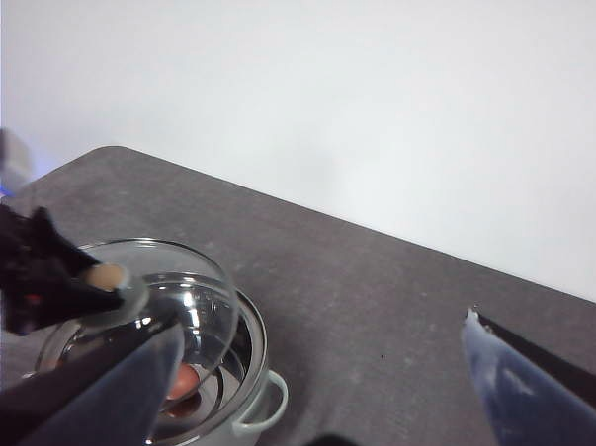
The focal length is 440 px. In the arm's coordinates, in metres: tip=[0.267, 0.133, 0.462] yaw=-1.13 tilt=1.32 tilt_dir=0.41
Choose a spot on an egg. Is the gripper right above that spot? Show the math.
Egg: pixel (188, 379)
Spot straight below the gripper: below the image
Error right in the image ≈ -0.102 m
Error up in the image ≈ 0.213 m
Image right, in the arm's axes = (cos(yaw), sin(yaw)) = (cos(-1.13), sin(-1.13)) = (0.427, -0.904)
Image up, in the arm's axes = (-sin(yaw), cos(yaw)) = (0.904, 0.427)
Move = error right * image right + error up * image up = -0.102 * (0.427, -0.904) + 0.213 * (0.904, 0.427) = (0.149, 0.183) m
New position = tip + move = (0.267, 0.133) + (0.149, 0.183) = (0.416, 0.316) m
Length of the move = sqrt(0.149^2 + 0.183^2) = 0.236 m
Lined up (within 0.02 m)? 0.236 >= 0.02, so no
